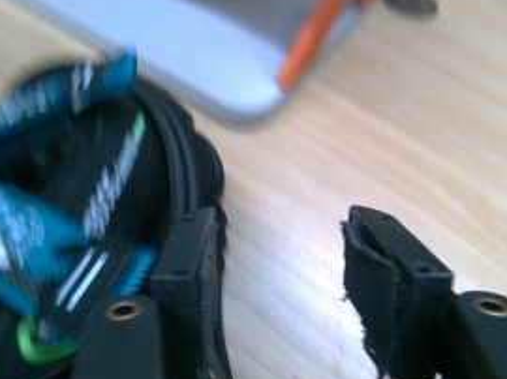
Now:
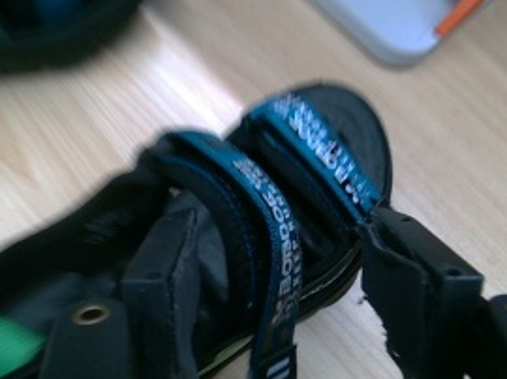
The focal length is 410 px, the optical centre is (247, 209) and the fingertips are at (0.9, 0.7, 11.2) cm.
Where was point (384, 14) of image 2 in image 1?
[217, 73]
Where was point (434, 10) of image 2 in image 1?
[270, 61]
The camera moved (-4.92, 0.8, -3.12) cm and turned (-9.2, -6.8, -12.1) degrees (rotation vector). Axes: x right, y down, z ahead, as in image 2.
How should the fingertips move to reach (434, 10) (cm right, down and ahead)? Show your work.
Match in image 1: (270, 61)
Lens distortion: small
With the camera's turn undone = (270, 61) rotated by (9.2, 6.8, 12.1) degrees = (364, -7)
Disparity in x = 364 − 434 = -70 px
Pixels from centre = 364 − 247 = 117 px
Depth = (focal length × move right − pixels from centre × move ahead) ÷ disparity = (410 × (-4.92) − 117 × (-3.12)) ÷ (-70) = (-2017.2 − (-365.04)) ÷ (-70) = -1652.16 ÷ (-70) = 23.6 cm
Right of the camera ≈ 11.0 cm
Down from the camera ≈ -11.7 cm
Offset = (right, down, depth) − fingertips = (11.0, -11.7, 23.6) − (0.9, 0.7, 11.2) = (10.1, -12.4, 12.4) cm
Would closing now pinch that exact spot? no
